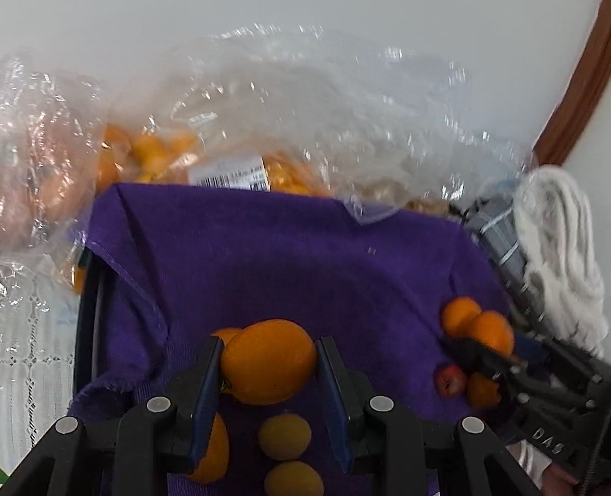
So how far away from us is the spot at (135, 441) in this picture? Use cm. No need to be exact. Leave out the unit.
5
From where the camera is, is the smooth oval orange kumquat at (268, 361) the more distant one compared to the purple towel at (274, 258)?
No
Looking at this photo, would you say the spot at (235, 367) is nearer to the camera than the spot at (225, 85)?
Yes
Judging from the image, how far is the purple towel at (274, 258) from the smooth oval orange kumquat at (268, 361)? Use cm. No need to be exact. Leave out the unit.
12
